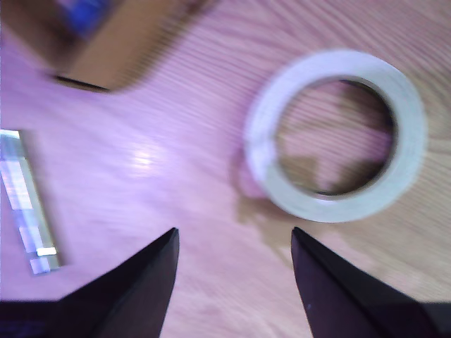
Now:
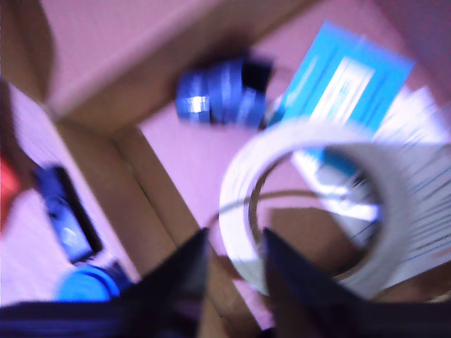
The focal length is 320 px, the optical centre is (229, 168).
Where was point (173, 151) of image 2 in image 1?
out of view
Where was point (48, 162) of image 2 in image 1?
out of view
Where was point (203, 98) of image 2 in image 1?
out of view
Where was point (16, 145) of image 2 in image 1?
out of view
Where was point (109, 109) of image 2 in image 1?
out of view
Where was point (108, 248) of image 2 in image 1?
out of view
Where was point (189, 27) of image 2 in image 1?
out of view
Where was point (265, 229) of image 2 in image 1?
on the gripper
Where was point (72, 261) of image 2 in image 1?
out of view
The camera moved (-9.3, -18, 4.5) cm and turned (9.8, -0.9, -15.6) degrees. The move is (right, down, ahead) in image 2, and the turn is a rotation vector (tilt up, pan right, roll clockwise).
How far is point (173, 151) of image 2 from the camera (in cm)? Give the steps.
In image 1: out of view, so can't triangulate
Depth ≈ 21.9 cm
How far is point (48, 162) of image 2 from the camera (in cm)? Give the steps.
In image 1: out of view, so can't triangulate
Depth ≈ 22.8 cm
